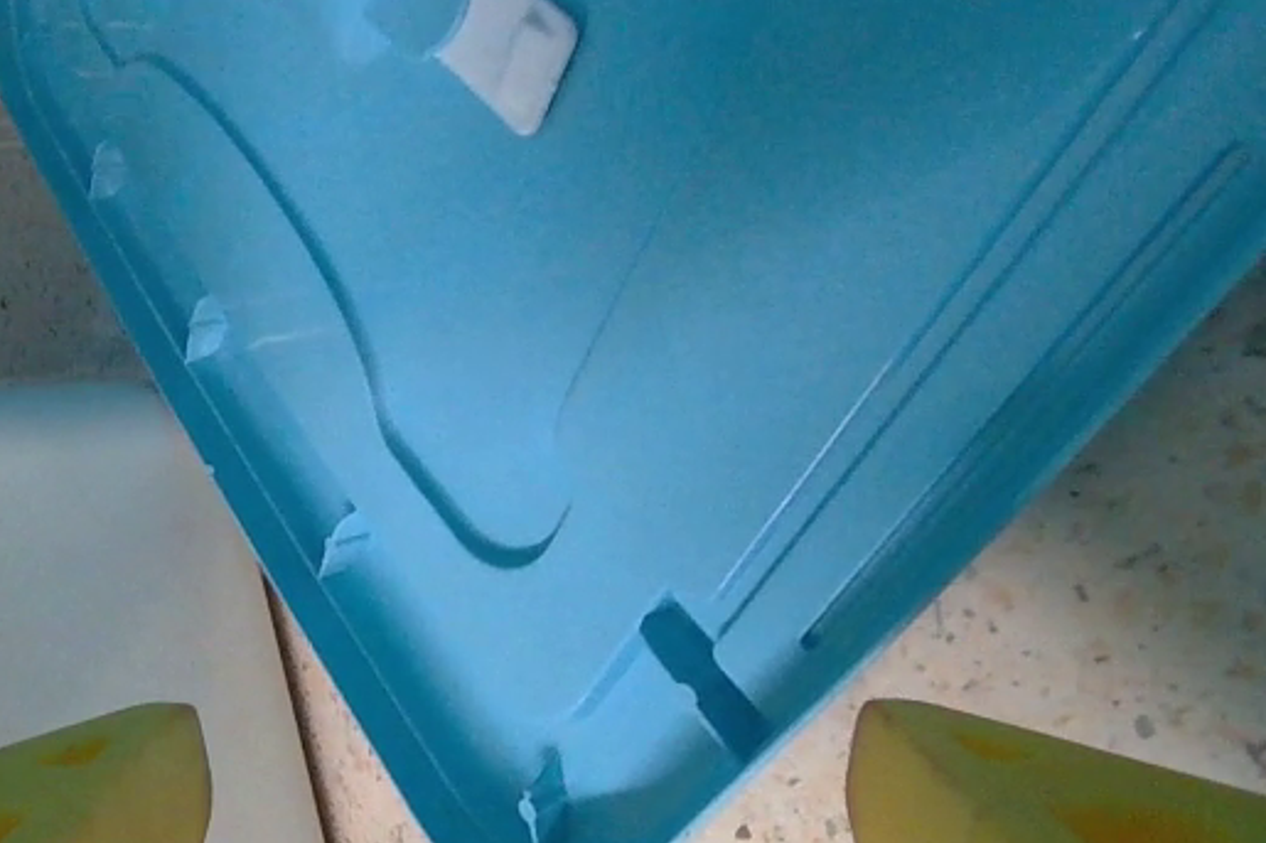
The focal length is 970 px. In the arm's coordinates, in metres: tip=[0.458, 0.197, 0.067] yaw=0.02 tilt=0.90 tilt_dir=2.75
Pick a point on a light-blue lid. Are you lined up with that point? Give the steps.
Light-blue lid: at (706, 165)
Going straight down, the gripper lands at: (809, 626)
Error right in the image ≈ -0.016 m
Error up in the image ≈ 0.059 m
Image right, in the arm's axes = (cos(yaw), sin(yaw)) = (cos(0.02), sin(0.02)) = (1.000, 0.020)
Image up, in the arm's axes = (-sin(yaw), cos(yaw)) = (-0.020, 1.000)
Move = error right · image right + error up · image up = -0.016 · (1.000, 0.020) + 0.059 · (-0.020, 1.000) = (-0.017, 0.059) m
New position = tip + move = (0.458, 0.197) + (-0.017, 0.059) = (0.441, 0.256) m
Distance to move = √((-0.017)² + 0.059²) = 0.061 m
Lined up (within 0.02 m)? 0.061 ≥ 0.02, so no
